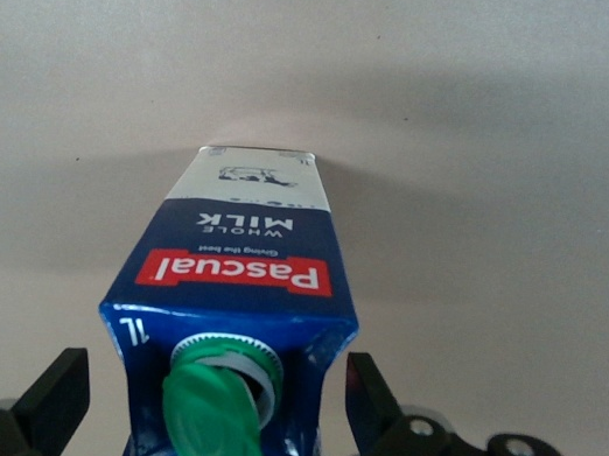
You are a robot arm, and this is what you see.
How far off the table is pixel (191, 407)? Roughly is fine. It's 205 mm up.
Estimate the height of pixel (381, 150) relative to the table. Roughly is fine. Its height is 0 mm.
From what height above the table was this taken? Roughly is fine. The camera is at 291 mm.
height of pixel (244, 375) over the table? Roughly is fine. It's 198 mm up.
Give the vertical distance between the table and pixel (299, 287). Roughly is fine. Its height is 174 mm.
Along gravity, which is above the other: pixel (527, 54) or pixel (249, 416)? It's pixel (249, 416).
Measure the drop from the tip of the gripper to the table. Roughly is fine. I'd estimate 161 mm.
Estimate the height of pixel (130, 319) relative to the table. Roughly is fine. It's 190 mm up.
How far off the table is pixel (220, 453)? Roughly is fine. Its height is 209 mm.
